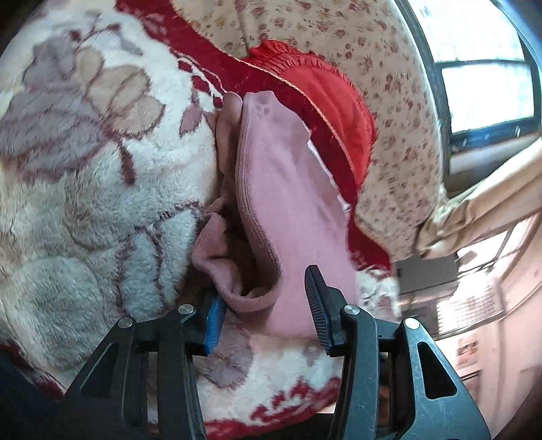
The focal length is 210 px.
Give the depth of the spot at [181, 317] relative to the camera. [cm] 7.4 cm, roughly.
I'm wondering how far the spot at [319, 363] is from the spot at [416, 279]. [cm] The distance is about 120.2 cm.
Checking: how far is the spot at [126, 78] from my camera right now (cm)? I'd say 10.5 cm.
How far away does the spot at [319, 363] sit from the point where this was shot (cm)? 24.2 cm or so.
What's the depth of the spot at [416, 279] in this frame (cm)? It's roughly 105.0 cm from the lens.
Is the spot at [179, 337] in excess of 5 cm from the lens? yes
